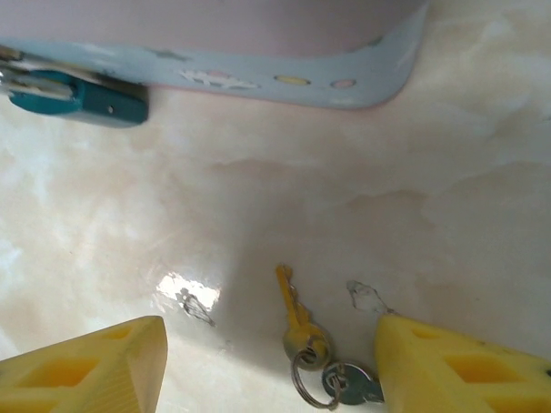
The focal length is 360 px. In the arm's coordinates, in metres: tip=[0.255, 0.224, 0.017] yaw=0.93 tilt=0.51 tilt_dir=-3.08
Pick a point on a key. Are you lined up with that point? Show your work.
Key: pixel (304, 336)
Going straight down, the gripper lands at: (281, 321)
Offset right in the picture ≈ 0.007 m
Offset up in the picture ≈ -0.002 m
Picture right, in the arm's axes = (cos(yaw), sin(yaw)) = (cos(0.93), sin(0.93)) = (0.598, 0.802)
Picture up, in the arm's axes = (-sin(yaw), cos(yaw)) = (-0.802, 0.598)
Move = offset right × picture right + offset up × picture up = 0.007 × (0.598, 0.802) + (-0.002) × (-0.802, 0.598) = (0.006, 0.004) m
Goal = tip + move = (0.255, 0.224) + (0.006, 0.004) = (0.261, 0.228) m
Length of the move = √(0.006² + 0.004²) = 0.007 m
Lined up (within 0.02 m)? 0.007 < 0.02, so yes
